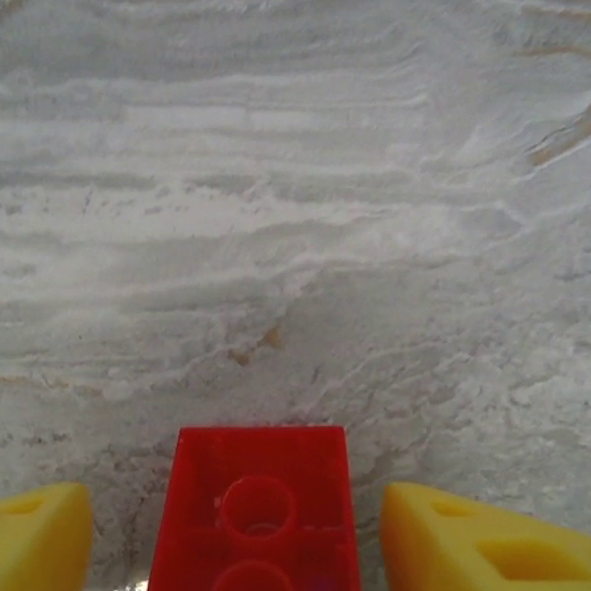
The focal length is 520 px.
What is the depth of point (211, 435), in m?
0.096
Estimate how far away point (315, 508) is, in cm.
9.2
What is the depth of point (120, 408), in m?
0.105
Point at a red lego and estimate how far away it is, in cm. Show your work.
Location: (256, 553)
Opposite edges: (161, 529), (354, 529)
Apparent size = 354 - 161 = 193 px
Physical size ≈ 3.2 cm
Distance from the camera = focal length · physical size / apparent size = 520 · 3.2 / 193 = 8.6 cm
